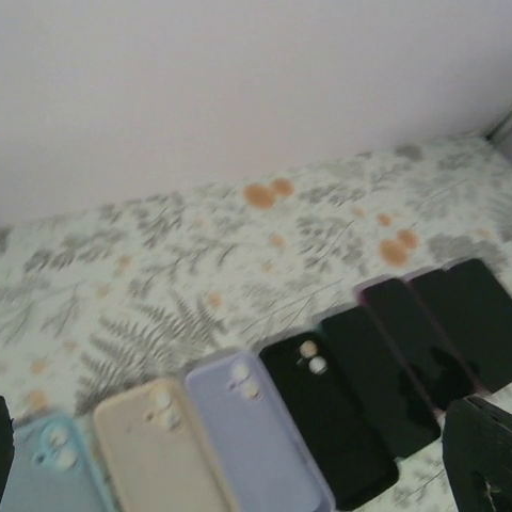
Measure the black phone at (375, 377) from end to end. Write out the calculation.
True size ~ 14.6 cm
Edges: (333, 315), (422, 447)
Size in pixels = sqrt((422 - 333)**2 + (447 - 315)**2) = 159 px
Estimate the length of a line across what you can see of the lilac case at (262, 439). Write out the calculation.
True size ~ 7.2 cm
Edges: (219, 461), (294, 424)
Size in pixels = sqrt((294 - 219)**2 + (461 - 424)**2) = 84 px
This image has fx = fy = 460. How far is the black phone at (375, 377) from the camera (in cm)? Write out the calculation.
Depth = focal length * true size / size in pixels = 460 * 14.6 / 159 = 42.2 cm
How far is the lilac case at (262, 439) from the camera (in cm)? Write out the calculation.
Depth = focal length * true size / size in pixels = 460 * 7.2 / 84 = 39.4 cm
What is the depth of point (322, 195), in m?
0.594
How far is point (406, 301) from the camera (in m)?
0.520
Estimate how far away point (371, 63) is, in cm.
50.8
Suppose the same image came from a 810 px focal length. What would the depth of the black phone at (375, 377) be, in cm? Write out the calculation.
Depth = focal length * true size / size in pixels = 810 * 14.6 / 159 = 74.4 cm
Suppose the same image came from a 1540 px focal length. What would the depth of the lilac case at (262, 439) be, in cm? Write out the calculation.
Depth = focal length * true size / size in pixels = 1540 * 7.2 / 84 = 132.0 cm
